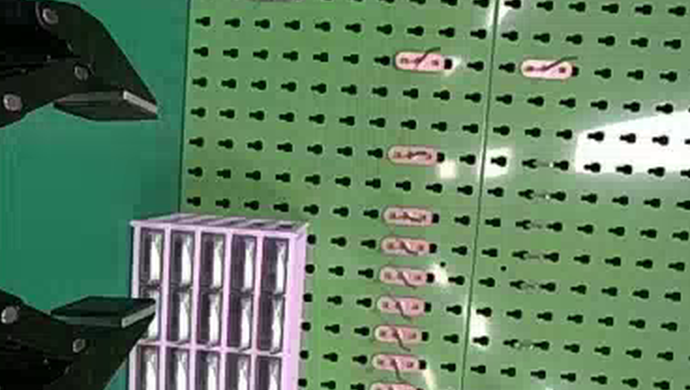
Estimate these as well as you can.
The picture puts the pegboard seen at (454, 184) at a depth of 0.664 metres.
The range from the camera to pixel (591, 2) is 0.653 metres.
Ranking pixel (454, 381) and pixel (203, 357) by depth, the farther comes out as pixel (454, 381).
